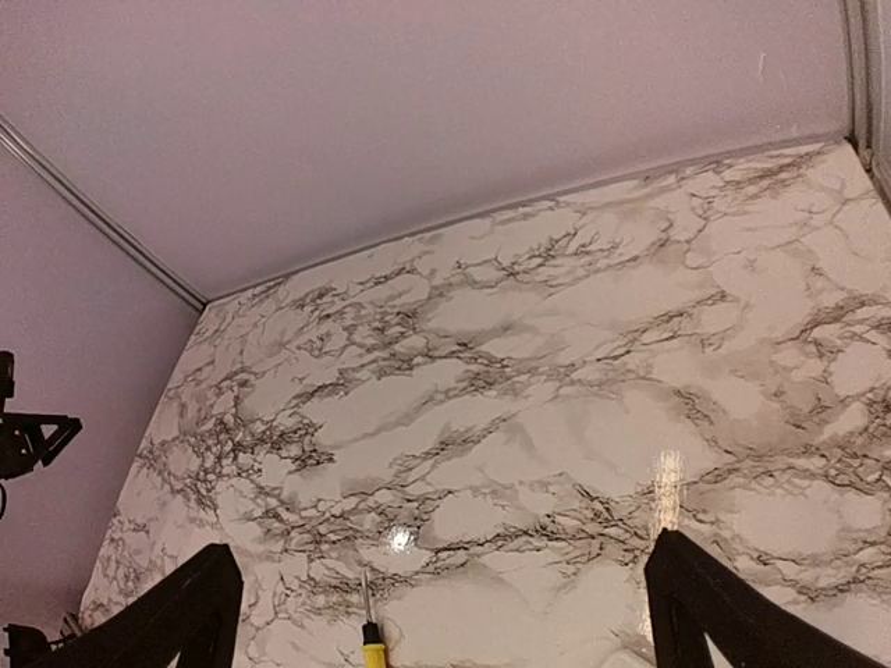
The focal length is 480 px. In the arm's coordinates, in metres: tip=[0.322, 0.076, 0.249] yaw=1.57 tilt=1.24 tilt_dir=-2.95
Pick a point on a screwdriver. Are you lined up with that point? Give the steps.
Screwdriver: at (372, 643)
Where the gripper would land, going straight down: (629, 627)
Error right in the image ≈ -0.194 m
Error up in the image ≈ 0.007 m (measured parallel to the ground, though from here the point appears below the landing spot)
Image right, in the arm's axes = (cos(yaw), sin(yaw)) = (cos(1.57), sin(1.57)) = (0.001, 1.000)
Image up, in the arm's axes = (-sin(yaw), cos(yaw)) = (-1.000, 0.001)
Move = error right × image right + error up × image up = -0.194 × (0.001, 1.000) + 0.007 × (-1.000, 0.001) = (-0.007, -0.194) m
Goal = tip + move = (0.322, 0.076) + (-0.007, -0.194) = (0.315, -0.118) m
Length of the move = √((-0.007)² + (-0.194)²) = 0.194 m
Lined up (within 0.02 m)? 0.194 ≥ 0.02, so no
